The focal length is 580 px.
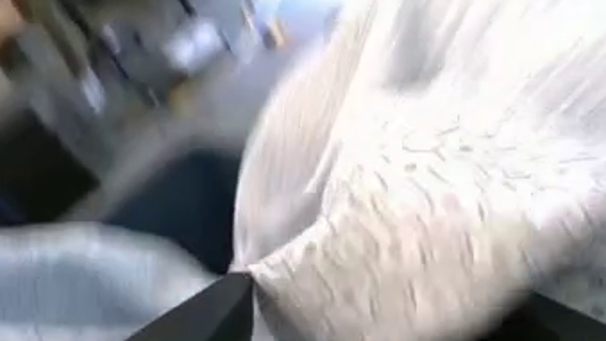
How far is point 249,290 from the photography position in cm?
9.7

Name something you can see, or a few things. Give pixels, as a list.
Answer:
- white cloth (481,236)
- white garment (354,290)

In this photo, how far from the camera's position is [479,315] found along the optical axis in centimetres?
8.4

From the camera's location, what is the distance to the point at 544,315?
0.271 feet

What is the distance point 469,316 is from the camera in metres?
0.085

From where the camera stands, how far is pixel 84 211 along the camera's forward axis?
261.1 cm

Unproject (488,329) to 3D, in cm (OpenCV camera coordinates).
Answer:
(2.9, 2.5, 9.0)

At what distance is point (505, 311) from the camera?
3.45 inches

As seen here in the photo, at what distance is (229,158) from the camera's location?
0.263 metres

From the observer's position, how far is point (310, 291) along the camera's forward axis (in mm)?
96
